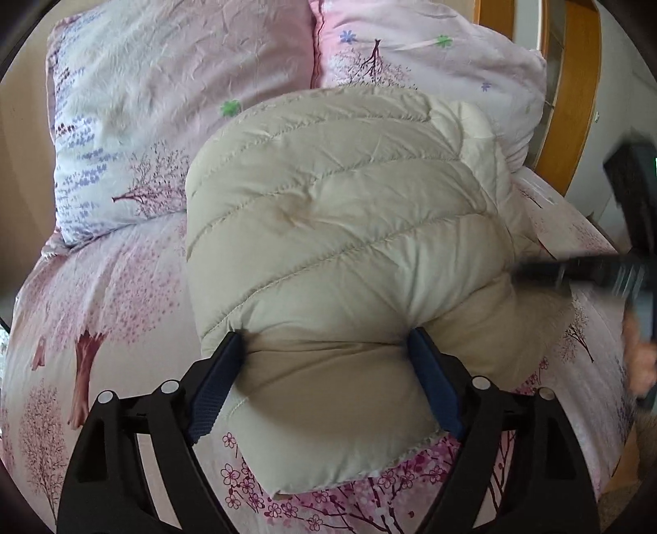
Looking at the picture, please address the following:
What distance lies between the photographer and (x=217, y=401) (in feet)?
0.259

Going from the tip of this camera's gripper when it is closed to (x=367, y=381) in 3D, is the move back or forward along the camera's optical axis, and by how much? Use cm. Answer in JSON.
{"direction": "back", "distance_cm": 3.9}

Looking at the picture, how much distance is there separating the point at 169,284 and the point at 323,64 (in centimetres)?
33.2

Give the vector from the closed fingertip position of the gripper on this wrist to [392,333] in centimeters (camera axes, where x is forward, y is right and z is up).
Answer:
(-2.4, 2.9, 0.7)

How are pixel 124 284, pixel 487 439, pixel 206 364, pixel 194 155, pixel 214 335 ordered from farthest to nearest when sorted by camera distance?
pixel 194 155 → pixel 124 284 → pixel 214 335 → pixel 206 364 → pixel 487 439

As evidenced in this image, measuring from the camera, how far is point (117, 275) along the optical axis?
0.669 ft

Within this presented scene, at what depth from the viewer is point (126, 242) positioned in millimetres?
239

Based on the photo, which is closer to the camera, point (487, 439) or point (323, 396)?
point (487, 439)

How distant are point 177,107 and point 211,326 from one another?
0.252 metres

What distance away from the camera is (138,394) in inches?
5.01

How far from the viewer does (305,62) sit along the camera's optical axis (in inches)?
9.99

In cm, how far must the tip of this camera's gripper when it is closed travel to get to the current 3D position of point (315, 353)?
3.5

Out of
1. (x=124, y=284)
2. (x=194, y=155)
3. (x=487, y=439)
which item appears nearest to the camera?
(x=487, y=439)

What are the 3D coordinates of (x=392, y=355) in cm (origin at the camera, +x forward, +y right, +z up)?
(10.2, 2.8, -3.7)

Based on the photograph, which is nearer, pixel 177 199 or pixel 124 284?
pixel 124 284

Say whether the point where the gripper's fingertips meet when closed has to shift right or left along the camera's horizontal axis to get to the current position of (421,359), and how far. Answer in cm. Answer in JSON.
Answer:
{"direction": "right", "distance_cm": 3.9}

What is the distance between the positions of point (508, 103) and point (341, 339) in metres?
0.464

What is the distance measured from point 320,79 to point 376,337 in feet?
1.123

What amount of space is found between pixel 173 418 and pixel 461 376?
94mm

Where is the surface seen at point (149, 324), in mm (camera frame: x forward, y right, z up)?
(169, -147, -46)

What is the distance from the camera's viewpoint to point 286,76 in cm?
24.6

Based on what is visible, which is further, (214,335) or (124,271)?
(124,271)

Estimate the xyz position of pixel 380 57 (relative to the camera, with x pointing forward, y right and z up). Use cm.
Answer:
(24.3, 7.1, 28.2)

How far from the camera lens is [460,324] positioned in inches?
4.55

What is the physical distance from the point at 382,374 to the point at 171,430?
0.079 metres

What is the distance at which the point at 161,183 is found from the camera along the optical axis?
0.235 meters

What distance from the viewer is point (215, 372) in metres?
0.079
